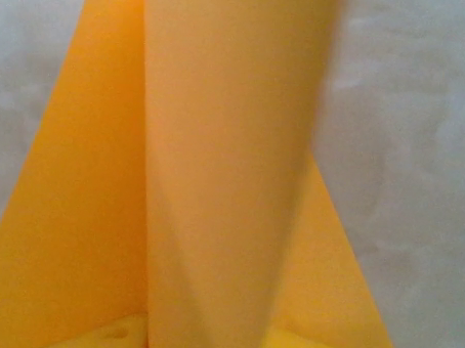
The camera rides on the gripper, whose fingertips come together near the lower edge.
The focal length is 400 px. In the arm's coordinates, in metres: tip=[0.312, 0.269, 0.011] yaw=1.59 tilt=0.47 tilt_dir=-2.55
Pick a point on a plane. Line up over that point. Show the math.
Plane: pixel (69, 216)
Going straight down, the gripper lands at: (188, 327)
Gap right in the picture ≈ -0.021 m
Gap up in the picture ≈ 0.028 m
Picture right, in the arm's axes = (cos(yaw), sin(yaw)) = (cos(1.59), sin(1.59)) = (-0.019, 1.000)
Picture up, in the arm's axes = (-sin(yaw), cos(yaw)) = (-1.000, -0.019)
Move = gap right × picture right + gap up × picture up = -0.021 × (-0.019, 1.000) + 0.028 × (-1.000, -0.019) = (-0.028, -0.022) m
Goal = tip + move = (0.312, 0.269) + (-0.028, -0.022) = (0.284, 0.247) m
Distance to move = √((-0.028)² + (-0.022)²) = 0.036 m
Lined up before moving (within 0.02 m)? 0.036 ≥ 0.02, so no
